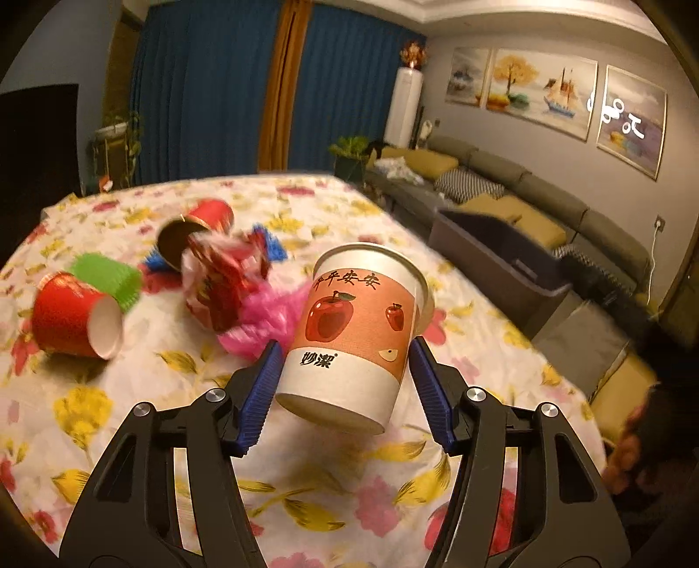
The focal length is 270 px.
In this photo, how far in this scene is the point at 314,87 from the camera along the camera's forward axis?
2.568 m

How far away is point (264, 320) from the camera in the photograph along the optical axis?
166 mm

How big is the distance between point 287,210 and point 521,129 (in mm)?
2528

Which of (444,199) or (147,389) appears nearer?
(147,389)

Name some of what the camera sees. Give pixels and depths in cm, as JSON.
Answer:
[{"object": "apple-print paper cup", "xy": [354, 332], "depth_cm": 10.3}]

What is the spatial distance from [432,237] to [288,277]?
23.5cm

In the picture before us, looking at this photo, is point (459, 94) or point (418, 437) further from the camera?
point (459, 94)

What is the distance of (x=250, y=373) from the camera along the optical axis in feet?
0.281

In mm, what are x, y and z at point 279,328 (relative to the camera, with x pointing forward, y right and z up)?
(161, -42, -31)

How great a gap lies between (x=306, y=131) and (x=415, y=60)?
173.7 cm

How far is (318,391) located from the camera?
0.290 feet

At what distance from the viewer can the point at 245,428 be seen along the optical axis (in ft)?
0.212

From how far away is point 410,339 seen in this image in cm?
11.7

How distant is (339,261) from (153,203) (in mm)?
469

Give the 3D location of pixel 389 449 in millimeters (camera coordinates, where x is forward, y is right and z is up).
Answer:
(146, 28, -111)

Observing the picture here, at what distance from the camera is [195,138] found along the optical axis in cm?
237.7

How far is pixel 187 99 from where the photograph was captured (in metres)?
2.067

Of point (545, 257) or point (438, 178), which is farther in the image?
point (438, 178)
